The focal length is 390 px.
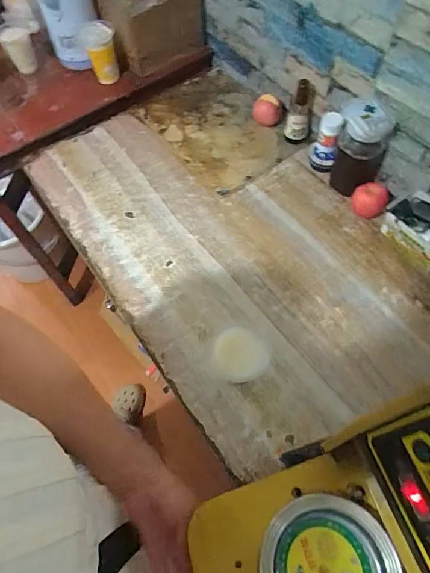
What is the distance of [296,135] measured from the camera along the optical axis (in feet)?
2.83

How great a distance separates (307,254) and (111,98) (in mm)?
673

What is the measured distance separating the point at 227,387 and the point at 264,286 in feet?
0.64

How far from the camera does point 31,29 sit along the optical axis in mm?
1073

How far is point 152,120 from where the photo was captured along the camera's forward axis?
935 millimetres

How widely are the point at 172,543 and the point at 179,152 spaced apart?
0.75 m

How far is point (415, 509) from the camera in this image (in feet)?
0.89

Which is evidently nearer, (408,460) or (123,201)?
(408,460)

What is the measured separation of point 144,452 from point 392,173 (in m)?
0.67

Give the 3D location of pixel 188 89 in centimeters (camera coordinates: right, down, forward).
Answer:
(-6.8, -50.7, 100.1)

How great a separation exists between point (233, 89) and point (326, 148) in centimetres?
32.2

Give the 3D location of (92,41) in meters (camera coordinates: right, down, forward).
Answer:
(-0.288, -0.577, 0.912)

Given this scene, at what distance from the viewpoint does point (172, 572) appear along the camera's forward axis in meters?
0.42

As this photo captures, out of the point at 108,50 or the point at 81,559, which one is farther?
the point at 108,50

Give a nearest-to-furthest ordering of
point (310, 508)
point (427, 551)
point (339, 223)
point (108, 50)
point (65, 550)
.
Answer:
point (65, 550) → point (427, 551) → point (310, 508) → point (339, 223) → point (108, 50)

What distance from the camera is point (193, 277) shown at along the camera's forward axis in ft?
2.41

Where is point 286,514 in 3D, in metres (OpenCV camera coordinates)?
(0.072, 0.230, 0.391)

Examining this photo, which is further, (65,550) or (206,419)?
(206,419)

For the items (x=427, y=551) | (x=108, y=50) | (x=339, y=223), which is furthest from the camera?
(x=108, y=50)

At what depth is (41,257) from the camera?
1283 millimetres

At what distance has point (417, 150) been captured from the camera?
691 millimetres

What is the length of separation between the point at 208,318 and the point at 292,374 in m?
0.17

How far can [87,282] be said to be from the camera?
1492 millimetres
